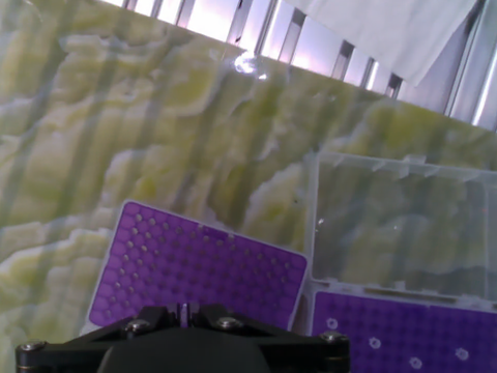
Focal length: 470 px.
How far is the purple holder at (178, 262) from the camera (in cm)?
29.4
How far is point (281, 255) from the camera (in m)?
0.294
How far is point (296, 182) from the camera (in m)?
0.336
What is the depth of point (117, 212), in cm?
33.7
